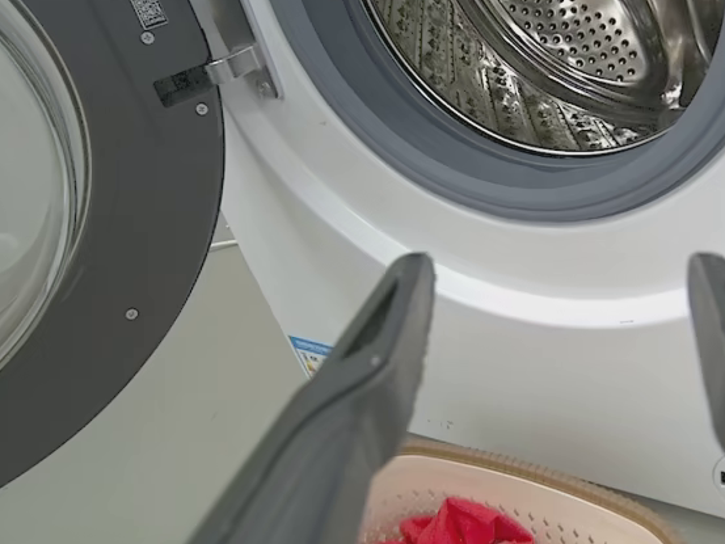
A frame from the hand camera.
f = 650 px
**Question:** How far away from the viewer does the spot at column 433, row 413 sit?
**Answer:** 25.6 inches

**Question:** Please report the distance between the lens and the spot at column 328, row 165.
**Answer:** 21.5 inches

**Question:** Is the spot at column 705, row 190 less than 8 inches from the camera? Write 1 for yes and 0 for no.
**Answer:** 0

